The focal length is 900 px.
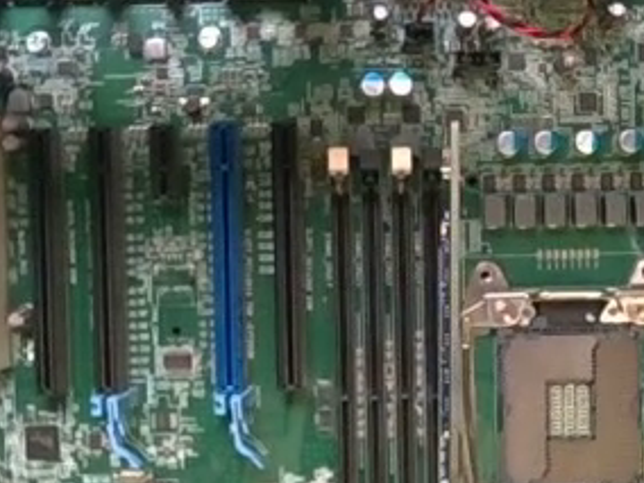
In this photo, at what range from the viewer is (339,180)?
0.968 feet

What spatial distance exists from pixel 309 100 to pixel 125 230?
3.03 inches

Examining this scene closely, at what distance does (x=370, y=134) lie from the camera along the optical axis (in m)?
0.306

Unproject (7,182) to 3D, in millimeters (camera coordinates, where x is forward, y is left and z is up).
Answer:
(311, 106, 20)

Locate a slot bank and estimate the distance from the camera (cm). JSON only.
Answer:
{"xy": [379, 377], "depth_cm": 30.6}

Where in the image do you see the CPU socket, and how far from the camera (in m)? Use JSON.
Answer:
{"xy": [570, 413], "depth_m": 0.303}

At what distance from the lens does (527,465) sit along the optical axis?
0.996ft

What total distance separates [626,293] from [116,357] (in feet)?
0.573

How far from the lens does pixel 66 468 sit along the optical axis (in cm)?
31.4

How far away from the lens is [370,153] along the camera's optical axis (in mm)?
289

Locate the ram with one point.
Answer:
(452, 332)

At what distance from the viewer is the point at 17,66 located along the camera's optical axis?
31.3 centimetres

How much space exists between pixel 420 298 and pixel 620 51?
0.359 ft

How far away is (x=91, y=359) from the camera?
313 mm

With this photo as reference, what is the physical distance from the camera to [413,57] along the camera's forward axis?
0.306 metres

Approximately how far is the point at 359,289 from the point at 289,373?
3.7 cm

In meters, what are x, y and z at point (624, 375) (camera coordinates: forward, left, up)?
(0.302, -0.105, -0.046)
